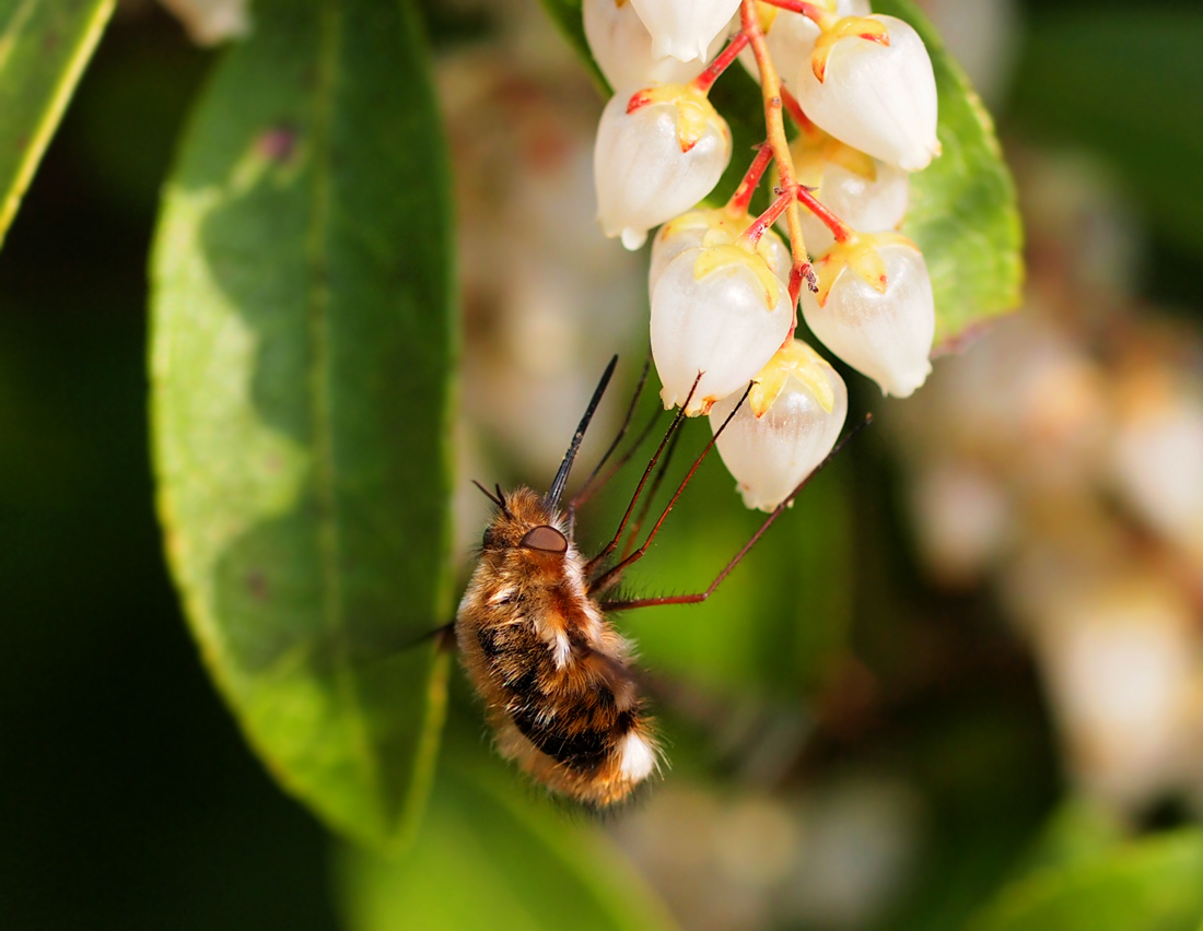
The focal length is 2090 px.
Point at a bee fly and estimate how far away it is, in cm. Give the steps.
Position in the image: (565, 631)
Opposite edges: (555, 789), (616, 357)
Size in the image = √((616 − 555)² + (789 − 357)²) = 436 px
Actual size ≈ 1.6 cm
Depth = focal length × actual size / size in the image = 2090 × 1.6 / 436 = 7.7 cm
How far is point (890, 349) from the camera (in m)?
0.064
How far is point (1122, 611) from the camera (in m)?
0.105
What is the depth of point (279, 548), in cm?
8.2
